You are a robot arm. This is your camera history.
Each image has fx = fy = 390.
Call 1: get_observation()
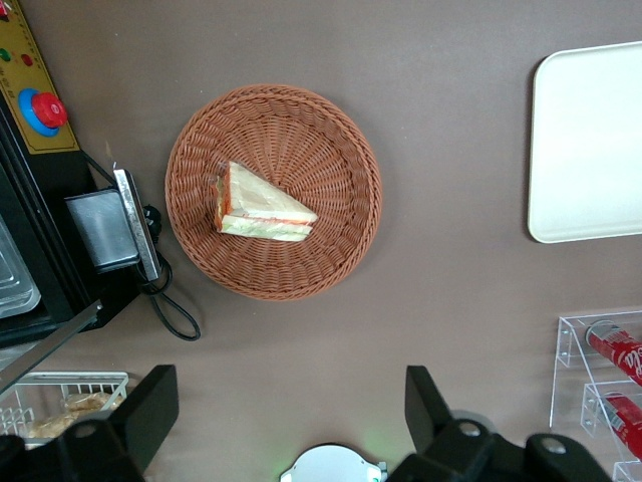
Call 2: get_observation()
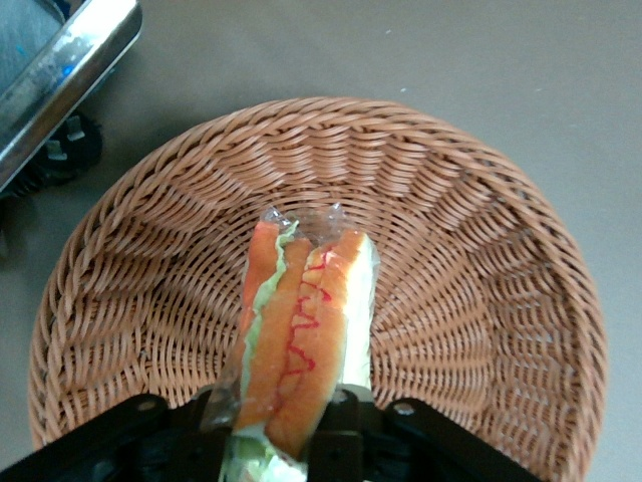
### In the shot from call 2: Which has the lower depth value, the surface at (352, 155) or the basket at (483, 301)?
The surface at (352, 155)

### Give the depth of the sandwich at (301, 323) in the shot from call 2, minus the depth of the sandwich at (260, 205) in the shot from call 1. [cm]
-35.6 centimetres

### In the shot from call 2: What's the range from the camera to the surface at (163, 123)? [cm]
23.3 centimetres

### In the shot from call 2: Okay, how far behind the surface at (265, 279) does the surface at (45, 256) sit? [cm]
8.9 centimetres

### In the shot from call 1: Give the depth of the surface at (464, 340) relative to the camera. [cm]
64.8 centimetres

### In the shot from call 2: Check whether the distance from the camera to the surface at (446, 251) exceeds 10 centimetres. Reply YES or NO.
YES

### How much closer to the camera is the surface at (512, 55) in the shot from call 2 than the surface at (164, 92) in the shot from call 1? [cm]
29.0 centimetres

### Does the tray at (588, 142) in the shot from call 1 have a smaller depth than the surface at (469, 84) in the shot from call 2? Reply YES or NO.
NO

